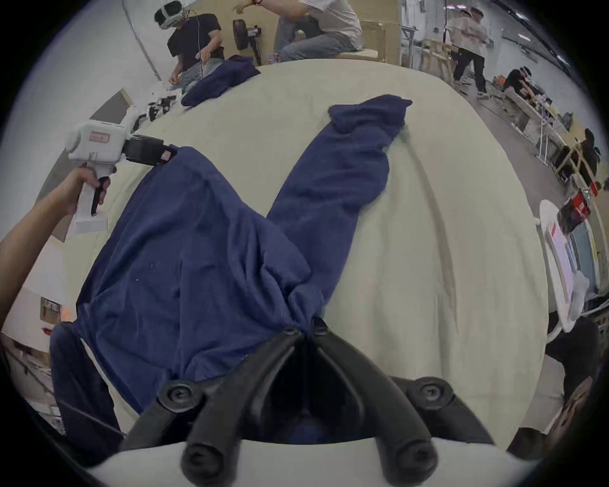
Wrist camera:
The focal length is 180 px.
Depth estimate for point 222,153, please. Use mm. 238 mm
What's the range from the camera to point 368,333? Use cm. 12.3 cm
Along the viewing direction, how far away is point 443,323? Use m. 0.111 m
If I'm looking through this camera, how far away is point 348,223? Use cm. 15.4 cm
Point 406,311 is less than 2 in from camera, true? no
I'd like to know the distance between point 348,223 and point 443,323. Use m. 0.122 m
